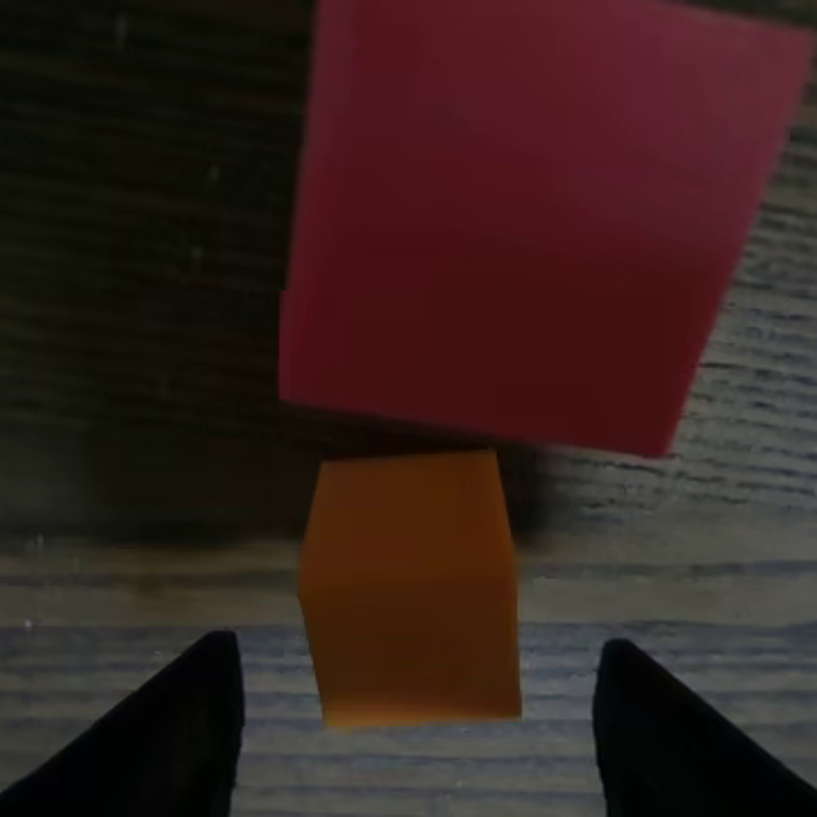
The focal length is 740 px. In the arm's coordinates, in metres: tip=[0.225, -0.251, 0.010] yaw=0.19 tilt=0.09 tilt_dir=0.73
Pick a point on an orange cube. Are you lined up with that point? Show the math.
Orange cube: pixel (411, 584)
Spot straight below the gripper: (410, 682)
Gap right in the picture ≈ 0.001 m
Gap up in the picture ≈ 0.019 m
Picture right, in the arm's axes = (cos(yaw), sin(yaw)) = (cos(0.19), sin(0.19)) = (0.982, 0.189)
Picture up, in the arm's axes = (-sin(yaw), cos(yaw)) = (-0.189, 0.982)
Move = gap right × picture right + gap up × picture up = 0.001 × (0.982, 0.189) + 0.019 × (-0.189, 0.982) = (-0.003, 0.019) m
Goal = tip + move = (0.225, -0.251) + (-0.003, 0.019) = (0.222, -0.232) m
Distance to move = √((-0.003)² + 0.019²) = 0.019 m
Lined up (within 0.02 m)? 0.019 < 0.02, so yes
